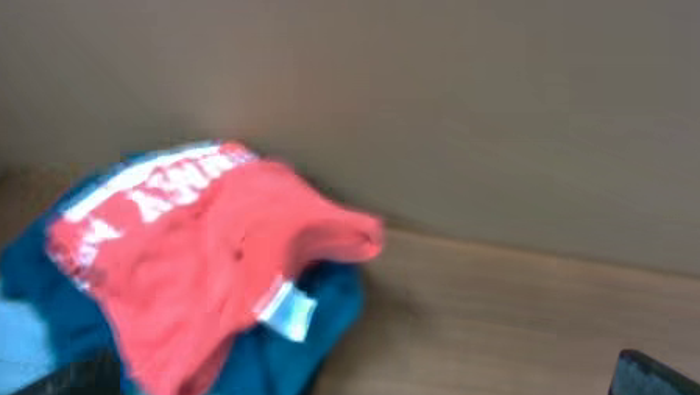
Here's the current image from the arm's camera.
(1) Need the farther of the spot at (145, 394) and the spot at (551, 336) from the camera.
a. the spot at (145, 394) b. the spot at (551, 336)
Solution: b. the spot at (551, 336)
(2) Estimate depth: the spot at (524, 122).
a. 276 millimetres b. 435 millimetres c. 111 millimetres d. 175 millimetres
Solution: b. 435 millimetres
(3) what is distance of the spot at (226, 361) to the camera
a. 241 millimetres b. 104 millimetres c. 158 millimetres d. 367 millimetres
Solution: d. 367 millimetres
(4) Compute the depth of the spot at (36, 44) in camera coordinates.
a. 296 millimetres b. 184 millimetres c. 477 millimetres d. 115 millimetres
Solution: c. 477 millimetres
(5) Is the spot at (116, 55) less than 820 millimetres from the camera?
a. Yes b. No
Solution: a. Yes
